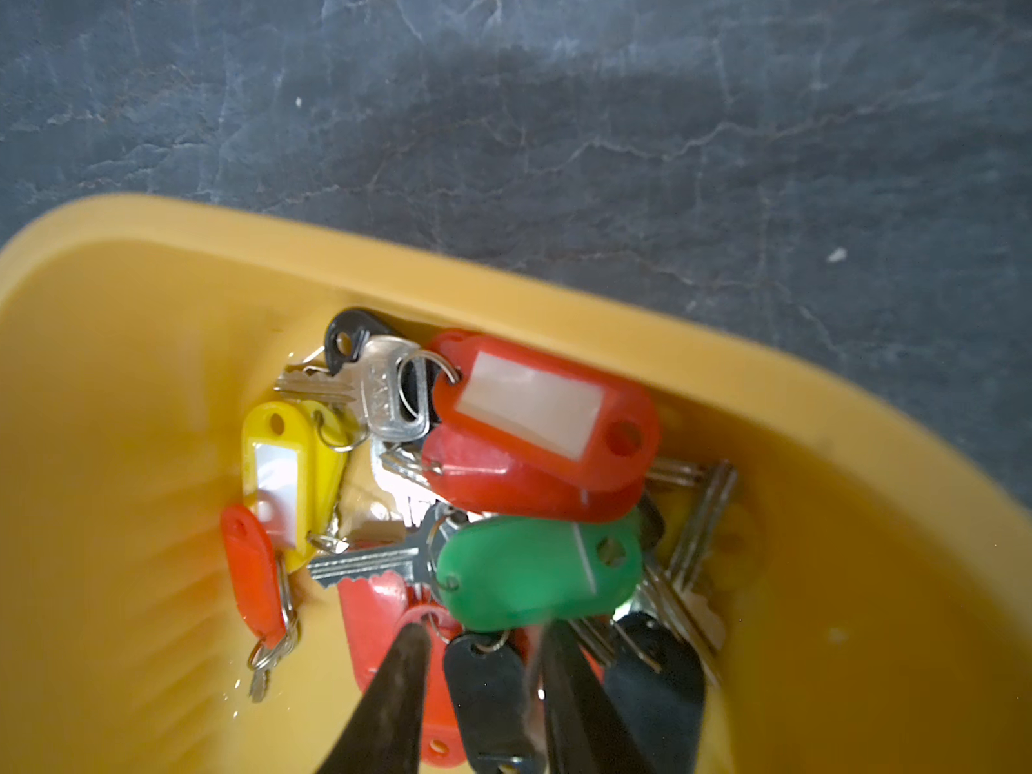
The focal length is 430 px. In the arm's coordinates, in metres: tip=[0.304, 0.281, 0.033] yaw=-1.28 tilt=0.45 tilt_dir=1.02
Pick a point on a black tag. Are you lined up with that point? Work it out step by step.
Black tag: pixel (485, 698)
Going straight down, the gripper lands at: (492, 619)
Error right in the image ≈ -0.003 m
Error up in the image ≈ -0.024 m
Image right, in the arm's axes = (cos(yaw), sin(yaw)) = (cos(-1.28), sin(-1.28)) = (0.287, -0.958)
Image up, in the arm's axes = (-sin(yaw), cos(yaw)) = (0.958, 0.287)
Move = error right × image right + error up × image up = -0.003 × (0.287, -0.958) + (-0.024) × (0.958, 0.287) = (-0.024, -0.004) m
New position = tip + move = (0.304, 0.281) + (-0.024, -0.004) = (0.280, 0.277) m
Length of the move = √((-0.024)² + (-0.004)²) = 0.024 m
Lined up (within 0.02 m)? 0.024 ≥ 0.02, so no
